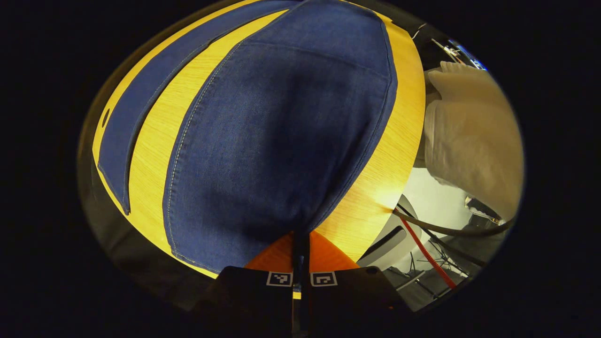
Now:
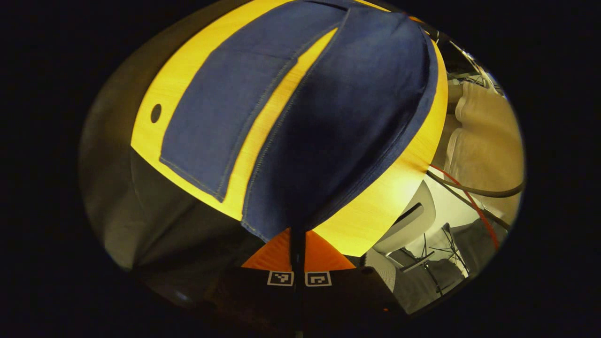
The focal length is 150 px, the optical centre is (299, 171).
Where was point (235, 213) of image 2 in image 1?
[145, 234]
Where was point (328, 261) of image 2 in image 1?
on the gripper
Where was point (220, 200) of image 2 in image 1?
[129, 213]
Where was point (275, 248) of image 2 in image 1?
on the gripper
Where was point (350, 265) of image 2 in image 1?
on the gripper
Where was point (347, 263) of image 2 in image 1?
on the gripper
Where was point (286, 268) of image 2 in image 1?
on the gripper
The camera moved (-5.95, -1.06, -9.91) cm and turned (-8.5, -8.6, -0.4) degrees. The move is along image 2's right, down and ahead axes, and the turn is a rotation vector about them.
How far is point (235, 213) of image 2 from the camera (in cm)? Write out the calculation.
In image 1: (145, 234)
Lens distortion: too large to triangulate
Estimated depth ≈ 21.7 cm
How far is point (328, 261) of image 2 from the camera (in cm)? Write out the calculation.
In image 1: it moves with the camera, so can't triangulate
Estimated depth ≈ 8.0 cm
